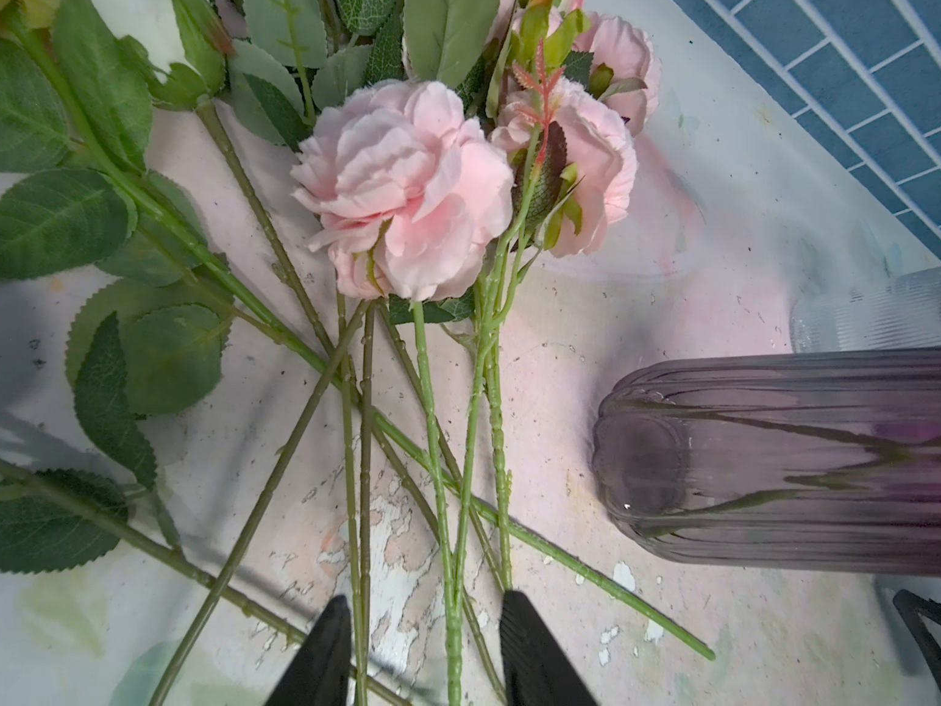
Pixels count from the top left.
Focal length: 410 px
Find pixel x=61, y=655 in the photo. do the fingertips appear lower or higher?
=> Higher
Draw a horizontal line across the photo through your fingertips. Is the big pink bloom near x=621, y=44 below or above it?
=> Above
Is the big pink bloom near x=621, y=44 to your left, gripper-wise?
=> No
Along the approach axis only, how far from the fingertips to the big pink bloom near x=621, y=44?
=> Approximately 20.1 cm
